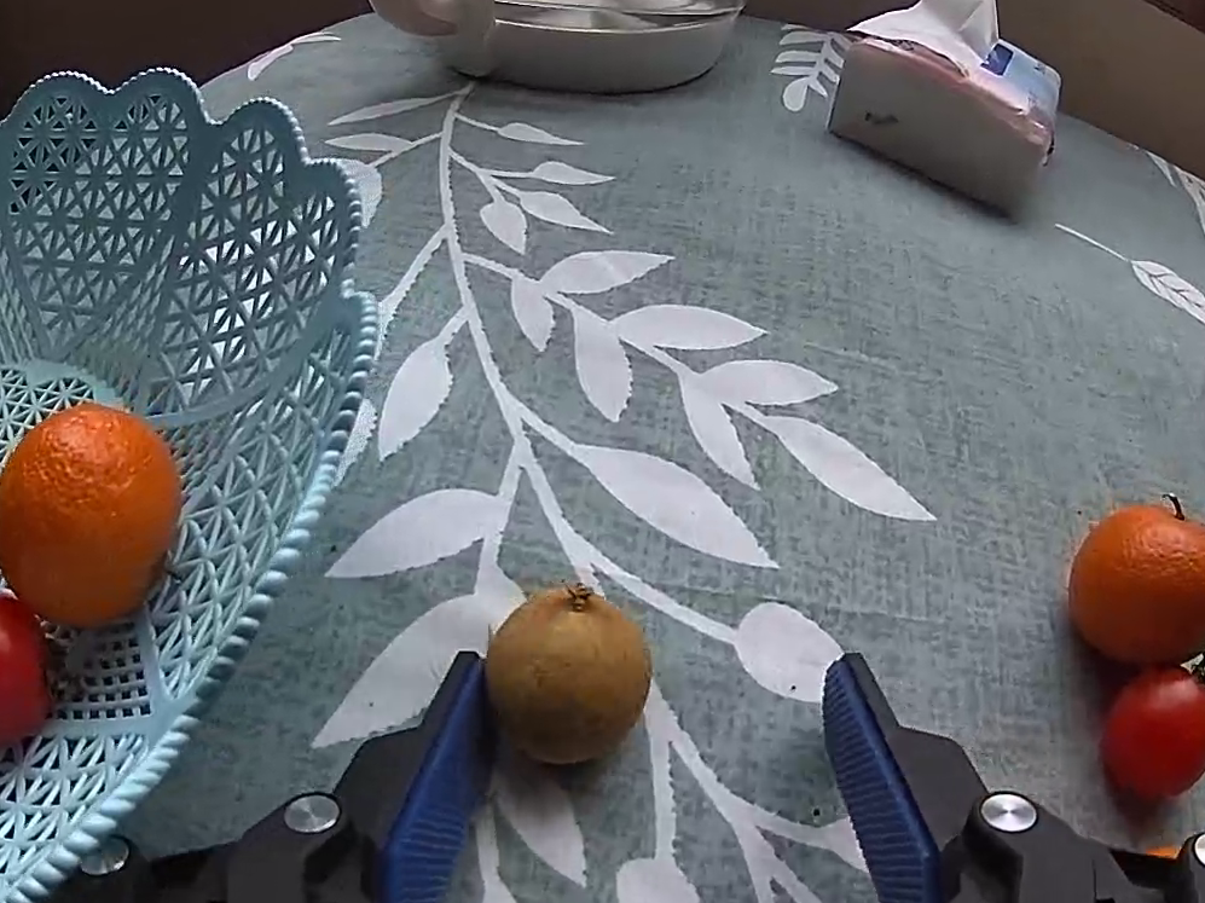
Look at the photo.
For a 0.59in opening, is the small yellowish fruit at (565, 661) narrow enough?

No

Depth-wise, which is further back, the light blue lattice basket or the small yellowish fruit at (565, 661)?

The light blue lattice basket

